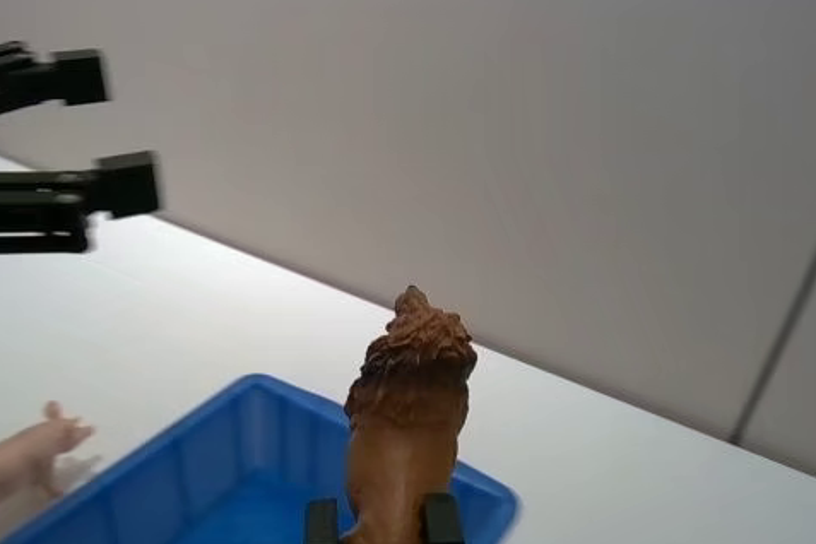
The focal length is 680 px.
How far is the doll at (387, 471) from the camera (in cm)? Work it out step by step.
Real size ≈ 2.5 cm
Edge pixels: (348, 462), (447, 486)
Apparent size = √((447 − 348)² + (486 − 462)²) = 102 px
Depth = focal length × real size / apparent size = 680 × 2.5 / 102 = 16.7 cm
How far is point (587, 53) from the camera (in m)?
0.439
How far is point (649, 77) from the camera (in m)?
0.423
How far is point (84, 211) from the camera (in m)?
0.201
